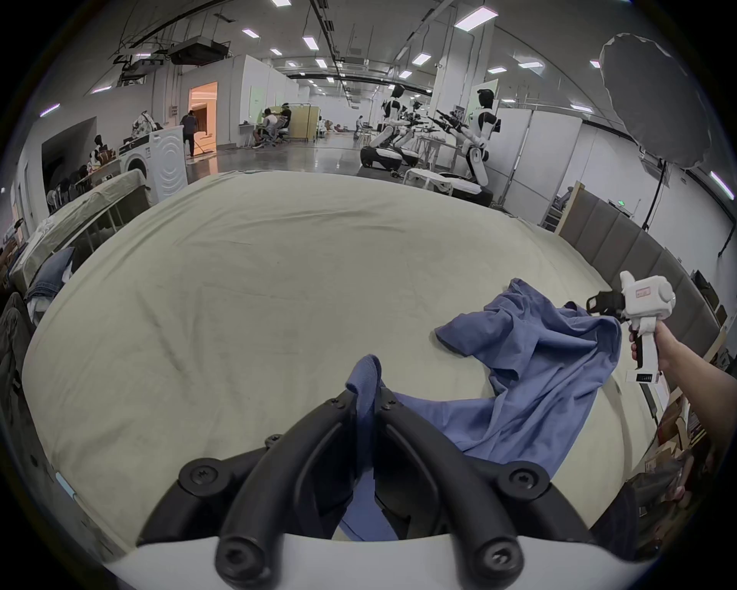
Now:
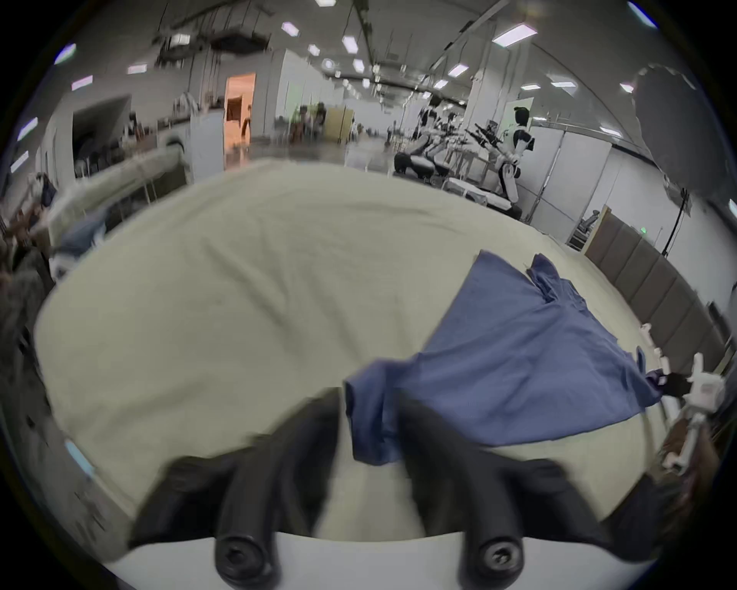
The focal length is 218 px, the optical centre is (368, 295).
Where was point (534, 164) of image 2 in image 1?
[503, 145]
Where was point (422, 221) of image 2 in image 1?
[361, 225]
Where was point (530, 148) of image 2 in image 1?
[497, 129]
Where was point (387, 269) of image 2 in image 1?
[302, 294]
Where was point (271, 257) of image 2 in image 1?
[190, 295]
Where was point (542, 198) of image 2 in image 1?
[513, 179]
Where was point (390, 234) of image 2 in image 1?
[317, 247]
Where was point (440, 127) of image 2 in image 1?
[405, 117]
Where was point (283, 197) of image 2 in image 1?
[217, 219]
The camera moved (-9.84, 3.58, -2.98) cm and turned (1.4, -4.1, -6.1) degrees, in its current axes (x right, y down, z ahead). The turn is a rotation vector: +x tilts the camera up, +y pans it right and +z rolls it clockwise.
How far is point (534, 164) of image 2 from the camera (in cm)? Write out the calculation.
Same point in image 1: (503, 145)
Lens distortion: too large to triangulate
Depth by eye ≈ 254.4 cm
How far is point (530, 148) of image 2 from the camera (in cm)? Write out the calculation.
Same point in image 1: (497, 129)
Lens distortion: too large to triangulate
Depth by eye ≈ 165.5 cm
